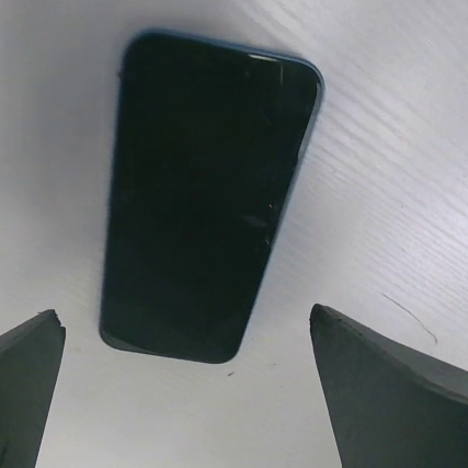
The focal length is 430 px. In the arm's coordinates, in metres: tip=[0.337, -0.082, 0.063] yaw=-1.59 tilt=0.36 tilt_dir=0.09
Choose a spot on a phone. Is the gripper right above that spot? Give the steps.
Phone: pixel (216, 115)
Spot straight below the gripper: (191, 253)
Offset right in the picture ≈ 0.009 m
Offset up in the picture ≈ 0.059 m
Picture right, in the arm's axes = (cos(yaw), sin(yaw)) = (cos(-1.59), sin(-1.59)) = (-0.019, -1.000)
Picture up, in the arm's axes = (-sin(yaw), cos(yaw)) = (1.000, -0.019)
Move = offset right × picture right + offset up × picture up = 0.009 × (-0.019, -1.000) + 0.059 × (1.000, -0.019) = (0.059, -0.010) m
Goal = tip + move = (0.337, -0.082) + (0.059, -0.010) = (0.396, -0.092) m
Distance to move = √(0.059² + (-0.010)²) = 0.060 m
Lined up (within 0.02 m)? 0.060 ≥ 0.02, so no
